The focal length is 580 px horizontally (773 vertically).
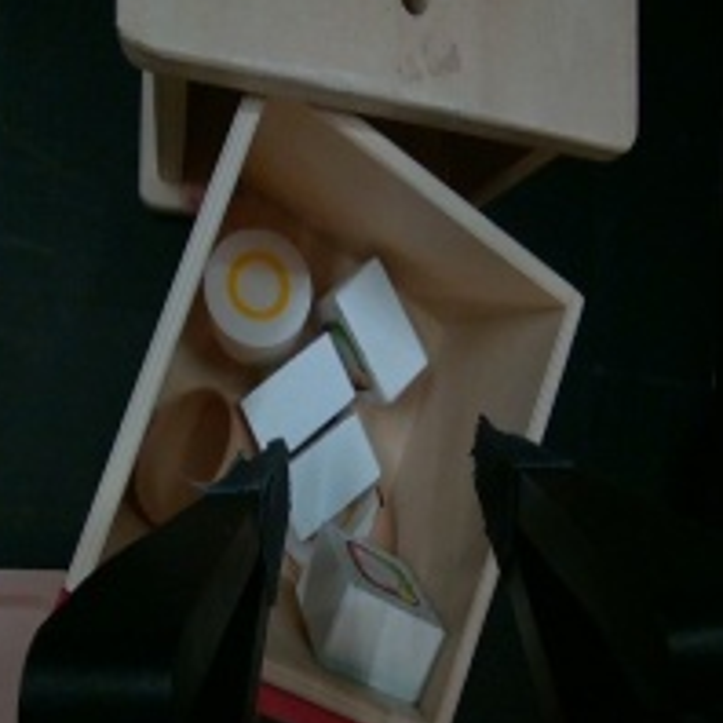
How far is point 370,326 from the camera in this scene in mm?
209

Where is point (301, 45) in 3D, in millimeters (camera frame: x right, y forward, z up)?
(-15, 143, 58)

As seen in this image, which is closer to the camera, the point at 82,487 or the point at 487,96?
the point at 487,96

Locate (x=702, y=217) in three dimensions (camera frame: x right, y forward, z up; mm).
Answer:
(184, 311, 58)

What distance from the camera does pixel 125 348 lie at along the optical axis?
22.3cm

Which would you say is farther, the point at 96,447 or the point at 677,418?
the point at 677,418

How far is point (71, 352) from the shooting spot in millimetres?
217

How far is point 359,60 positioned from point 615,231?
197 millimetres

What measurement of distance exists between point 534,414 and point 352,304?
0.069 m

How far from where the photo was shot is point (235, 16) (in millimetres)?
139

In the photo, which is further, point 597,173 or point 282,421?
point 597,173

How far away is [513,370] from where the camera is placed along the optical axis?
0.199 metres

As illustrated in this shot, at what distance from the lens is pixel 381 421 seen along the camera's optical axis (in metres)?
0.240

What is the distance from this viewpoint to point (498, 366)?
20.7 centimetres

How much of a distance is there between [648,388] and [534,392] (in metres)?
0.141

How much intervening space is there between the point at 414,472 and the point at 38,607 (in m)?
0.148

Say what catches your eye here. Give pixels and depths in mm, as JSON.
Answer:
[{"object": "open drawer", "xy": [450, 418], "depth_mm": 222}]

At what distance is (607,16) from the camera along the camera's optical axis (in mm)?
169
